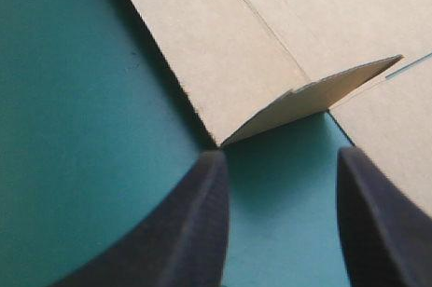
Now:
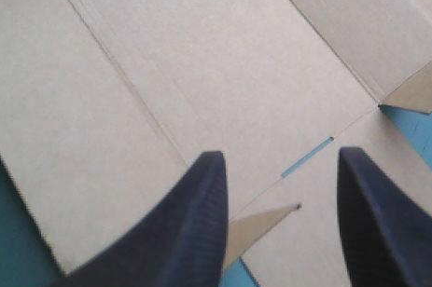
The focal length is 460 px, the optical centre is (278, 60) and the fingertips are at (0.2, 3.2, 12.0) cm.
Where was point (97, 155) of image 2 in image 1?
[223, 41]
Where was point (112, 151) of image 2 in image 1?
[235, 41]
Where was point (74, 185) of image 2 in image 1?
[204, 57]
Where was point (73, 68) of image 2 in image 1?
out of view
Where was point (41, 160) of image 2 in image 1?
[179, 37]
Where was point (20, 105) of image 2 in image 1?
[164, 2]
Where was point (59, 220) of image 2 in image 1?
[193, 77]
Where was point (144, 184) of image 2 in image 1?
[261, 67]
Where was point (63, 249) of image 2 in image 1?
[197, 96]
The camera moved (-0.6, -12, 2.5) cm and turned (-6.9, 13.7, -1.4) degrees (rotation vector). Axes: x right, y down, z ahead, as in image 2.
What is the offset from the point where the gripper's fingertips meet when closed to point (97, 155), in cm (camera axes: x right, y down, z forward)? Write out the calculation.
In image 1: (223, 41)
Lens distortion: small
Without the rotation = (223, 41) rotated by (6.9, -13.7, 1.4) degrees = (105, -21)
Parallax in y = -21 - 155 = -176 px
Pixels from centre = -21 - 60 = -81 px
Depth = (focal length · move down - pixels from centre · move ahead) / parallax = (460 · (-12) - (-81) · 2.5) / (-176) = (-5520 - (-202.5)) / (-176) = -5317.5 / (-176) = 30.2 cm
Right of the camera ≈ -11.7 cm
Down from the camera ≈ 6.2 cm
From the fingertips = (right, down, depth) - fingertips = (-11.7, 6.2, 30.2) - (0.2, 3.2, 12.0) = (-11.9, 3.0, 18.2) cm
Between the fingers? no
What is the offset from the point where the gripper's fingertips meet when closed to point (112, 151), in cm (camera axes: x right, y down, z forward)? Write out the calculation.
In image 1: (235, 41)
Lens distortion: small
Without the rotation = (235, 41) rotated by (6.9, -13.7, 1.4) degrees = (119, -20)
Parallax in y = -20 - 151 = -171 px
Pixels from centre = -20 - 60 = -80 px
Depth = (focal length · move down - pixels from centre · move ahead) / parallax = (460 · (-12) - (-80) · 2.5) / (-171) = (-5520 - (-200)) / (-171) = -5320 / (-171) = 31.1 cm
Right of the camera = (x - centre x) · depth / focal length = (112 - 278) · 31.1 / 460 = -11.2 cm
Down from the camera = (y - centre y) · depth / focal length = (151 - 60) · 31.1 / 460 = 6.2 cm
From the fingertips = (right, down, depth) - fingertips = (-11.2, 6.2, 31.1) - (0.2, 3.2, 12.0) = (-11.4, 3.0, 19.1) cm
Between the fingers? no
